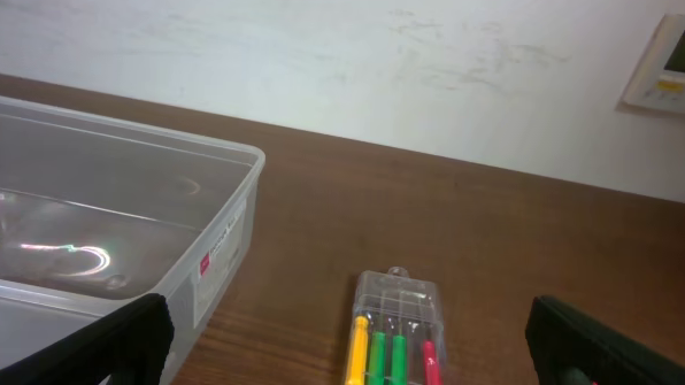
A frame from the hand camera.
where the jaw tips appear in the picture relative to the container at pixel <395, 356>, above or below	above
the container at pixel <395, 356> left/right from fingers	34 millimeters to the right
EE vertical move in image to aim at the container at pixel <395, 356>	down
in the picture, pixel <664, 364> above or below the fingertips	below
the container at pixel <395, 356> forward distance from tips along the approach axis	119 millimeters
